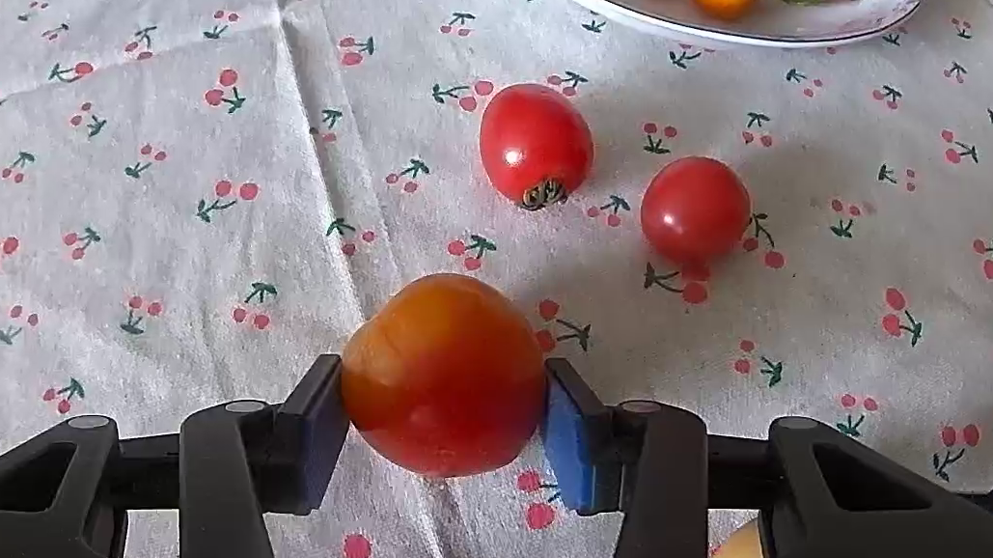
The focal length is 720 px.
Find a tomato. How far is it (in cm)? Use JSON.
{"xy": [446, 375], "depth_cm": 12.5}
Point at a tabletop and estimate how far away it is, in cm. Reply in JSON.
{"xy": [161, 136], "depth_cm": 21.8}
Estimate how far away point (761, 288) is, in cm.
18.2
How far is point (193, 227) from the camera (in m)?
0.20
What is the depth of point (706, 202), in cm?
17.4
